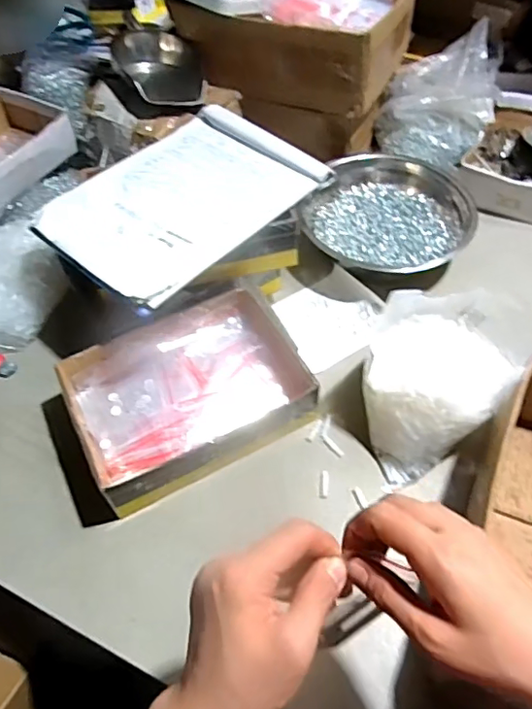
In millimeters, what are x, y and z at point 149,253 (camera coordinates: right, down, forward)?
(-129, -112, 599)

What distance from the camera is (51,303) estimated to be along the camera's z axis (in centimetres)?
71.2

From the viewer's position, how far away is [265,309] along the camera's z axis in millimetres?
653

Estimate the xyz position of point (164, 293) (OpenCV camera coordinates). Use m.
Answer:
(-0.104, -0.062, 0.559)

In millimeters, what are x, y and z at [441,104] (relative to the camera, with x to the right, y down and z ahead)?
(283, -404, 868)

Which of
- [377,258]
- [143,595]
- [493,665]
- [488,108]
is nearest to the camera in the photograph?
[493,665]

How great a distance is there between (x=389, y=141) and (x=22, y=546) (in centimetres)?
79.4

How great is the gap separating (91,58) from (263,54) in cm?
30.2

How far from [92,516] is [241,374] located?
0.222 m

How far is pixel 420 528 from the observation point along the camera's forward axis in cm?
32.0

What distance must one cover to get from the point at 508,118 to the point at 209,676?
98.9 centimetres

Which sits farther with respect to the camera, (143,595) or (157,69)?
(157,69)

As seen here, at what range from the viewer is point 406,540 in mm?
313

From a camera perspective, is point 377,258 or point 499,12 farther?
point 499,12

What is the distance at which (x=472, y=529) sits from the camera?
1.090 ft

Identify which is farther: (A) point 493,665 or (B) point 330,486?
(B) point 330,486

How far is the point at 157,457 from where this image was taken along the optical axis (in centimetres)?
58.4

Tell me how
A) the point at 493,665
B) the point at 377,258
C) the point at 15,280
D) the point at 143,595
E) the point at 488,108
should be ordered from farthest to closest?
the point at 488,108
the point at 377,258
the point at 15,280
the point at 143,595
the point at 493,665

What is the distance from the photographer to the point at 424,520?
1.079 feet

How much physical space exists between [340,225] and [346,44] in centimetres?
24.3

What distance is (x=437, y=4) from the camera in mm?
975

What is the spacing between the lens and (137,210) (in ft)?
2.105

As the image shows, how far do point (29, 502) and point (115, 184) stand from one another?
383mm
